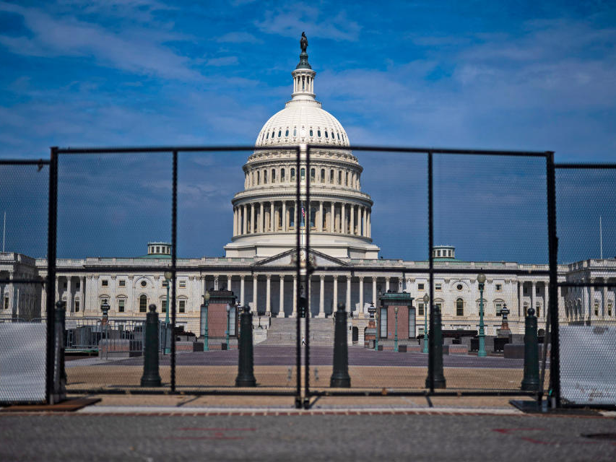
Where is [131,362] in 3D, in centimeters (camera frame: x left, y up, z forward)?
(686, -510, 3051)

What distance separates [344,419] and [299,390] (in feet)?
6.17

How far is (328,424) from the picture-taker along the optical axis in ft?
39.9

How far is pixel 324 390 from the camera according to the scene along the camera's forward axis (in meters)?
16.8

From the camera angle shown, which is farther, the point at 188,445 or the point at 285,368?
the point at 285,368

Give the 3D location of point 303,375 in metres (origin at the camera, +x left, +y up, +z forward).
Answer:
(0.12, -4.16, 22.53)

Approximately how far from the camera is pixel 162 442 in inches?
405

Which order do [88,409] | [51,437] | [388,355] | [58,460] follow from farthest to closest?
1. [388,355]
2. [88,409]
3. [51,437]
4. [58,460]

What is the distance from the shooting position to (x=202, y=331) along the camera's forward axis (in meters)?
65.6

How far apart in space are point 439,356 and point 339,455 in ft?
34.0

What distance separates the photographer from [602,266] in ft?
93.4

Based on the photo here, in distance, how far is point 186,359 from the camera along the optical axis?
3393cm

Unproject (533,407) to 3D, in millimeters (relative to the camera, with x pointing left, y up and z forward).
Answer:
(-4108, -3220, 14345)

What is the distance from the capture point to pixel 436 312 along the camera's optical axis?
19.1 meters

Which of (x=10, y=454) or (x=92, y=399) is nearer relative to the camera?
(x=10, y=454)

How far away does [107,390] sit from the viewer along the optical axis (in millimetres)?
16000

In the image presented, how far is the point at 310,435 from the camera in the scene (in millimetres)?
10977

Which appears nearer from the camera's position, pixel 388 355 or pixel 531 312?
pixel 531 312

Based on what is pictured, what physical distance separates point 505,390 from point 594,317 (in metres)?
2.98

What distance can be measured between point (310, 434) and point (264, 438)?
0.72 metres

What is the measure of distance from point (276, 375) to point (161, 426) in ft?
38.4

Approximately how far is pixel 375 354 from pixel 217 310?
56.9ft

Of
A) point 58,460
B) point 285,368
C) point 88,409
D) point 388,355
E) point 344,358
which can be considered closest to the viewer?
point 58,460
